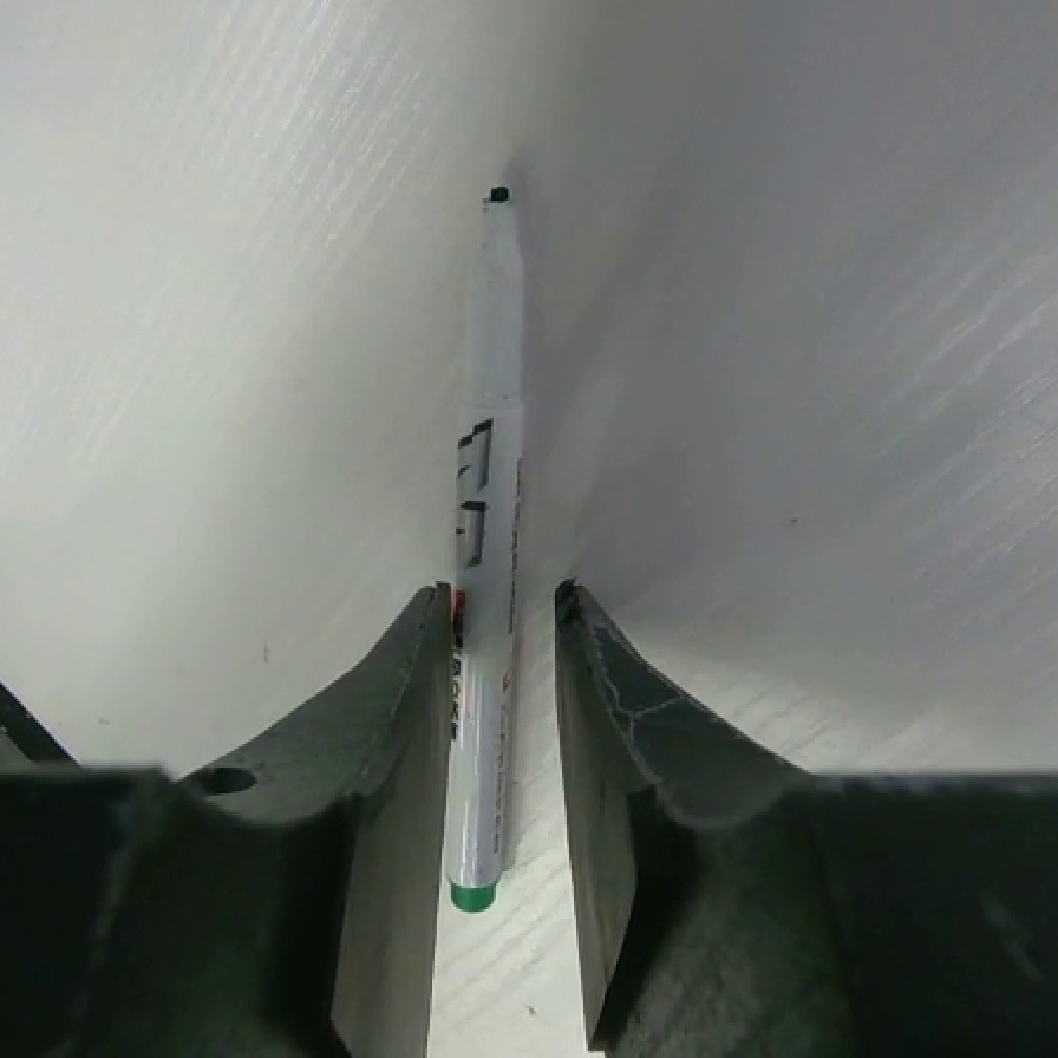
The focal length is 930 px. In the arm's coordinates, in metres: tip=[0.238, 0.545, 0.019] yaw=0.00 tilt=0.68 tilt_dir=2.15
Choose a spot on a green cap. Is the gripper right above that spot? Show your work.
Green cap: at (473, 898)
Where the gripper would land: (508, 595)
Offset right in the image ≈ -0.007 m
Offset up in the image ≈ -0.064 m
Image right, in the arm's axes = (cos(yaw), sin(yaw)) = (cos(0.00), sin(0.00)) = (1.000, 0.000)
Image up, in the arm's axes = (-sin(yaw), cos(yaw)) = (0.000, 1.000)
Move = offset right × image right + offset up × image up = -0.007 × (1.000, 0.000) + (-0.064) × (0.000, 1.000) = (-0.007, -0.064) m
Goal = tip + move = (0.238, 0.545) + (-0.007, -0.064) = (0.231, 0.481) m
Length of the move = √((-0.007)² + (-0.064)²) = 0.064 m
Lined up (within 0.02 m)? 0.064 ≥ 0.02, so no
